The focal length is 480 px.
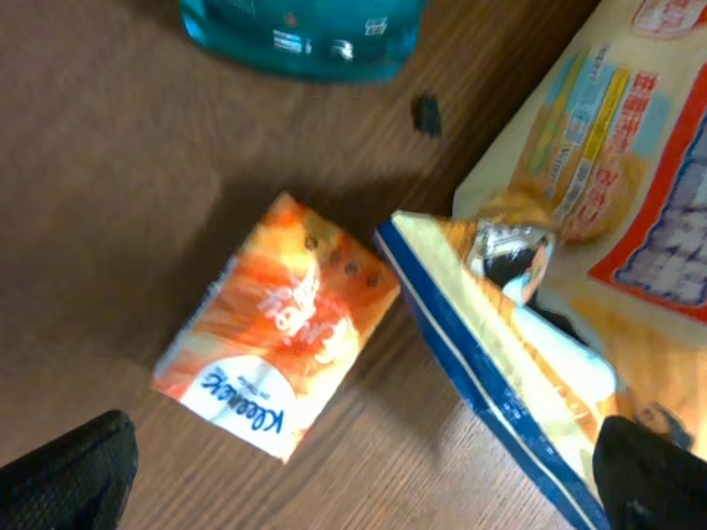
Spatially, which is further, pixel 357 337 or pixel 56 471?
pixel 357 337

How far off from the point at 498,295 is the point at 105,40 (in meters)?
0.158

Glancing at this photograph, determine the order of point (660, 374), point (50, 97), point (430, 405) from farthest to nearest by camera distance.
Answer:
1. point (430, 405)
2. point (50, 97)
3. point (660, 374)

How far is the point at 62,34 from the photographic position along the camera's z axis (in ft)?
0.542

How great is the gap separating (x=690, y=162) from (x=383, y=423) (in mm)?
142

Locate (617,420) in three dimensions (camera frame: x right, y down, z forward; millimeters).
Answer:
(49, 29, 88)

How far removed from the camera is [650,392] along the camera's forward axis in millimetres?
128

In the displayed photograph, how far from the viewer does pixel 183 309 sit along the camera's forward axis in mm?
175

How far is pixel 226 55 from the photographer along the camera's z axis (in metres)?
0.175

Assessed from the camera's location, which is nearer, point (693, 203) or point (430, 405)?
point (693, 203)

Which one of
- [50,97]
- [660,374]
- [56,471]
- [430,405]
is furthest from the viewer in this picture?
[430,405]

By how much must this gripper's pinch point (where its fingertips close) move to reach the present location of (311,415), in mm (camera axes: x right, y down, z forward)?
(-15, 13, 56)

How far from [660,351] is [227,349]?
122mm

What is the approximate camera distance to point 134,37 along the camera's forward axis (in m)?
0.170

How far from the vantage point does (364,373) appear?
0.622 ft

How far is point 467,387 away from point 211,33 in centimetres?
14.5

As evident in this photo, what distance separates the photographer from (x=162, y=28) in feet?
0.563

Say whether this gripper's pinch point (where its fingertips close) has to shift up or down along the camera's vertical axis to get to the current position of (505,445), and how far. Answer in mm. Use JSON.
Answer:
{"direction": "down", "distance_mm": 19}

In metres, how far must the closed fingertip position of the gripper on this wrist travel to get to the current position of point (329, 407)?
0.095

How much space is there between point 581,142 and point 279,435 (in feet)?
0.484

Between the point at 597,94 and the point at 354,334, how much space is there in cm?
12.6

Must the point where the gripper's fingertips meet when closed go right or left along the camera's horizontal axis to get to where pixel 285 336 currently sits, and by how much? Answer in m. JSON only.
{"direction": "left", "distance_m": 0.022}

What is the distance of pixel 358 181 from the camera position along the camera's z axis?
0.613 ft

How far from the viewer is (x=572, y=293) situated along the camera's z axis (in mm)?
152

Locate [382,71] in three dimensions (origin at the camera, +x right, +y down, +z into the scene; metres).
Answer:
(0.011, -0.073, 0.178)

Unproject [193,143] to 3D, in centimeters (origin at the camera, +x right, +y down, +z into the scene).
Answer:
(-5.8, -4.4, 17.5)
